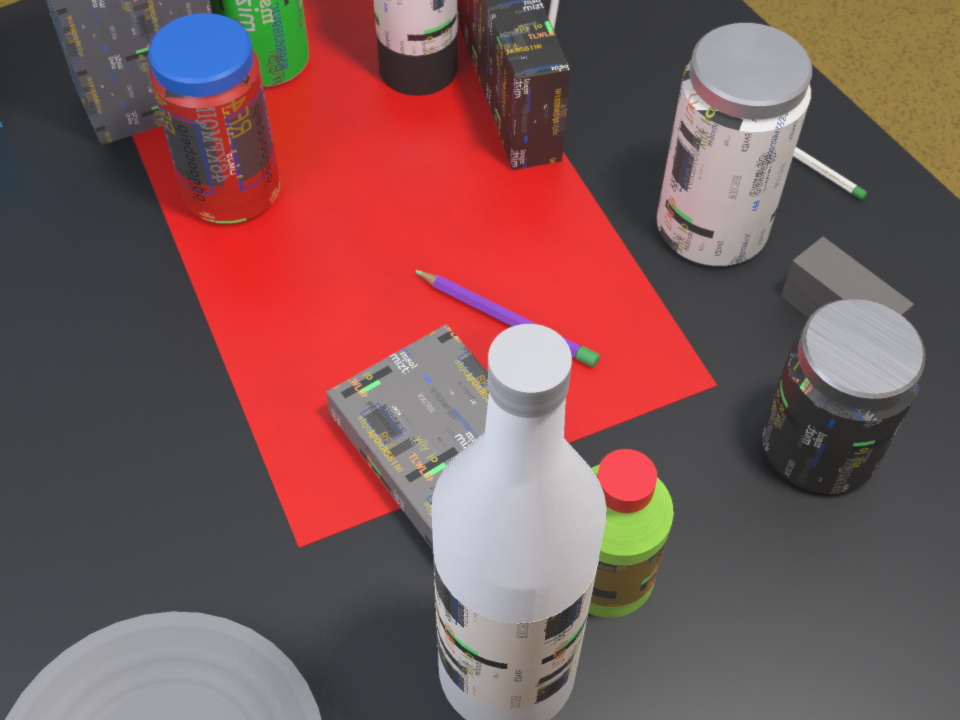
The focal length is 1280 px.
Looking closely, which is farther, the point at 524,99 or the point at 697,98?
the point at 524,99

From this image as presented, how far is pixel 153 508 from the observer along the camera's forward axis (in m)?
0.760

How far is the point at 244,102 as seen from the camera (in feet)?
2.626

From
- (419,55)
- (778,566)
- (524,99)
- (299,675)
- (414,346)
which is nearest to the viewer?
(299,675)

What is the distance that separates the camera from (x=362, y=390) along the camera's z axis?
0.777 m

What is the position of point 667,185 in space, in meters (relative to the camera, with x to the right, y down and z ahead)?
(0.124, -0.115, 0.842)

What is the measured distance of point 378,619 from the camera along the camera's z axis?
0.721m

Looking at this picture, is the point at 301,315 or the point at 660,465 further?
the point at 301,315

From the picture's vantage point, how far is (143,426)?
0.792 metres

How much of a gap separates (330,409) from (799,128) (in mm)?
336

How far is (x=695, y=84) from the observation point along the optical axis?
76.3cm

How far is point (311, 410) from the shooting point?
2.621 feet

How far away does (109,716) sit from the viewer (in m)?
0.684

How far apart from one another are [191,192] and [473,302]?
206 mm

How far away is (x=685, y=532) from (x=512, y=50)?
0.341 m

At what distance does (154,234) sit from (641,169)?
347 millimetres

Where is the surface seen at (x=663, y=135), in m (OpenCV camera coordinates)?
(0.135, -0.165, 0.938)
